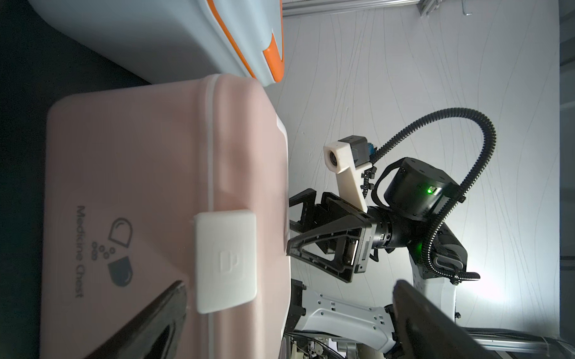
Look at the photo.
closer one (the point at (334, 300), the capsule pictogram at (120, 252)): capsule pictogram at (120, 252)
nearer of the point at (517, 103) and the point at (389, 214): point at (389, 214)
estimated depth of the point at (391, 348) (millimetres): 404
distance from the point at (389, 214) to the capsule pictogram at (120, 252) (millimetres): 271
real distance the point at (334, 300) to the point at (53, 17) (millimetres): 507
deeper of the point at (192, 20) and the point at (206, 232): point at (192, 20)
the point at (517, 103)–the point at (192, 20) distance (millimetres): 907
camera depth of the point at (53, 17) (millimetres): 142
